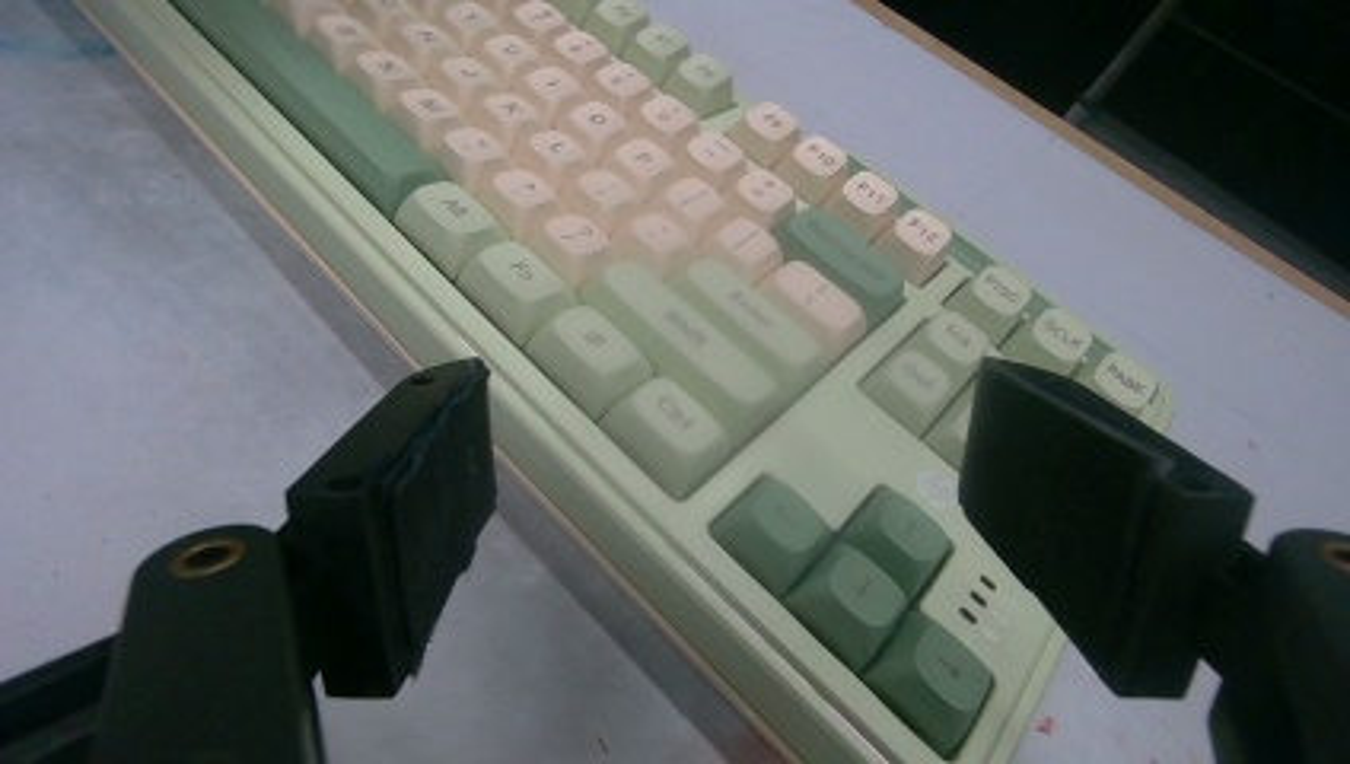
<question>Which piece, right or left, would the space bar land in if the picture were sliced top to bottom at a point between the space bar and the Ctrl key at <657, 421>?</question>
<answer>left</answer>
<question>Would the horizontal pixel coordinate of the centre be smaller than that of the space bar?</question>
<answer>no</answer>
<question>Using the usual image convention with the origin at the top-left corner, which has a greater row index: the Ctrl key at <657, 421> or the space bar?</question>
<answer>the Ctrl key</answer>
